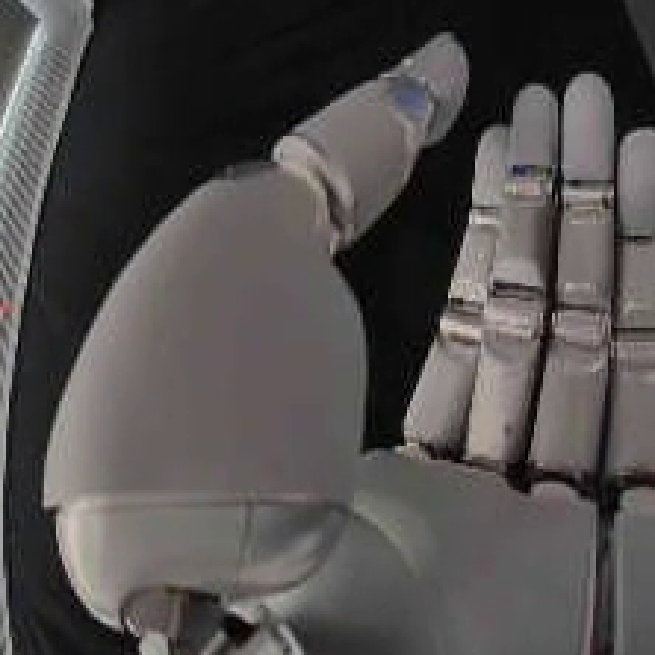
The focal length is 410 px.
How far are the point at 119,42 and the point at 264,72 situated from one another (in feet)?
2.733

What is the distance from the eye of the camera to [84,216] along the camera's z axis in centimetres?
112.4

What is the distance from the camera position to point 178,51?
39.21 inches

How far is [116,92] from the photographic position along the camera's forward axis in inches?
45.17

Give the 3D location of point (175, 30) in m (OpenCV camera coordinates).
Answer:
(-0.479, -0.681, 1.024)

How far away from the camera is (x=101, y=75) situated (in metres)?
1.242

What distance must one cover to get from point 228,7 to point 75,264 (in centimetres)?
75.6

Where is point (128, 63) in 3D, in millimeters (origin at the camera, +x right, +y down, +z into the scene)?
(-693, -667, 1144)

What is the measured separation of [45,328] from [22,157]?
563 mm

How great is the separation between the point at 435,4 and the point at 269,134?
1.253 ft

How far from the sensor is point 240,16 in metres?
0.877

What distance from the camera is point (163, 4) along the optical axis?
3.599 ft

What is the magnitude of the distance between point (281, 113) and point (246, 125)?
0.095m

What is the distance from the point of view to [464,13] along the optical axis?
575mm

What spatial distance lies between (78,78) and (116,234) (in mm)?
843

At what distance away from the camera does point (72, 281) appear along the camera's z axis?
3.627ft

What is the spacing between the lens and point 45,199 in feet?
4.315

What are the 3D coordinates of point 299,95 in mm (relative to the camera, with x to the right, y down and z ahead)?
(-63, -363, 739)
